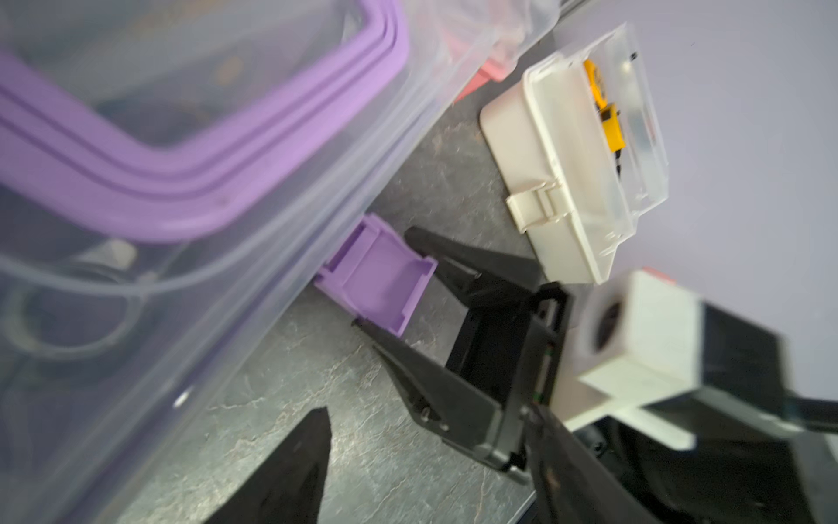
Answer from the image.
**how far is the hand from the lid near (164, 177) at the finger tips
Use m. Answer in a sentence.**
The Euclidean distance from the gripper fingertips to the lid near (164, 177) is 0.093 meters.

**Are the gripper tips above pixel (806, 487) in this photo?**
Yes.

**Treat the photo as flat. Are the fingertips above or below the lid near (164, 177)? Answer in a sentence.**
The fingertips appear below the lid near (164, 177) in the photo.

